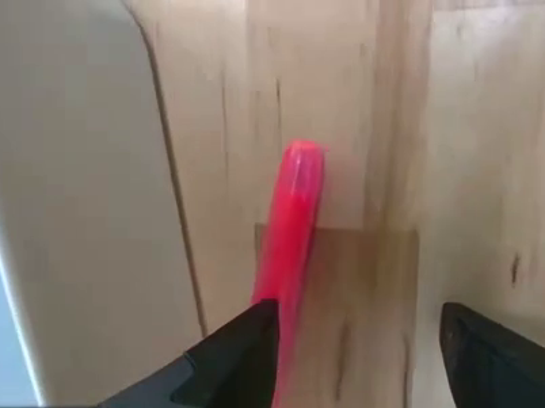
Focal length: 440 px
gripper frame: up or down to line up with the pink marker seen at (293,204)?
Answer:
up
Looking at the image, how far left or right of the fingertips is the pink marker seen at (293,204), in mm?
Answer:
left by 19
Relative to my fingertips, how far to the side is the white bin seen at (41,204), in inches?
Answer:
left by 2.4
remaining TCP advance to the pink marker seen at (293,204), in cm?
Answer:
1.0
